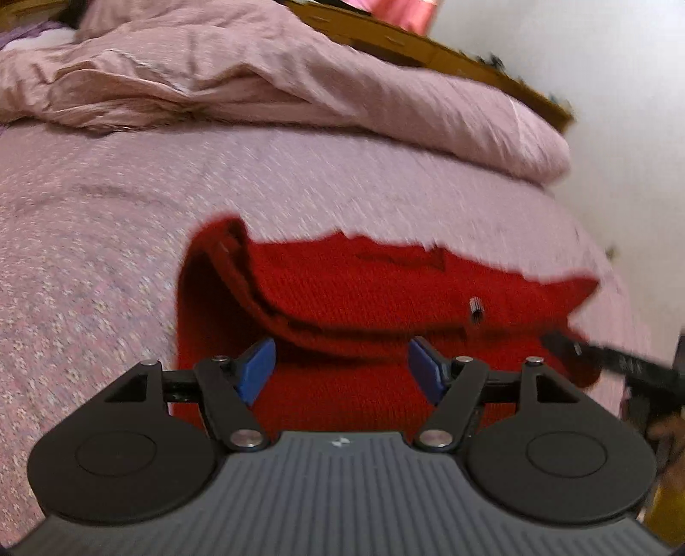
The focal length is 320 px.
How far is the spot at pixel (x=455, y=398) from where the picture was taken?
77 millimeters
If you measured from the camera, how much farther would the spot at pixel (x=270, y=103) be than the spot at pixel (x=271, y=211)?
134 millimeters
Give the depth of the spot at pixel (x=436, y=9) relative to the camera.
1911 millimeters
Does the spot at pixel (x=147, y=156) appear deeper in the image than the spot at pixel (x=192, y=445)?
yes
Please determine how far apart the spot at pixel (x=271, y=211) and the spot at pixel (x=126, y=166) are.
233 millimeters
The spot at pixel (x=126, y=166) is how far from the camera?
364 millimeters
For the log: distance between the spot at pixel (x=270, y=103) and the spot at pixel (x=147, y=156)?
243 millimeters
The spot at pixel (x=192, y=445) from the spot at pixel (x=455, y=398), distance?
65 millimeters
